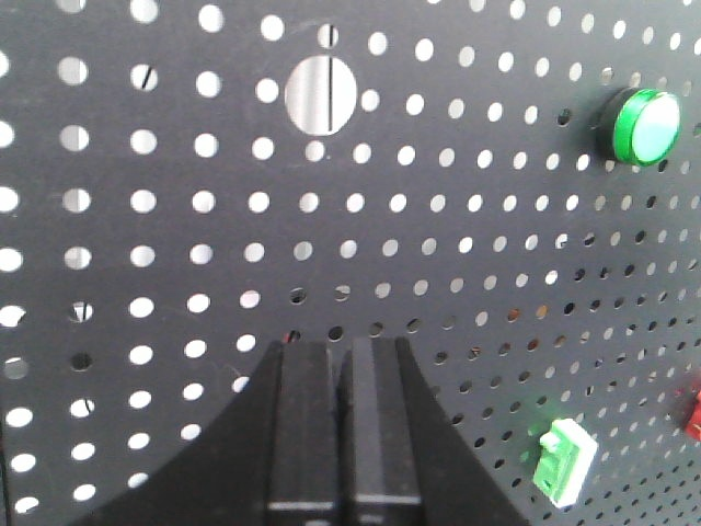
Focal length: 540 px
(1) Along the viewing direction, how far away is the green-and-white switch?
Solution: 0.246 metres
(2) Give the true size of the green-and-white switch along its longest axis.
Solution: 0.039 metres
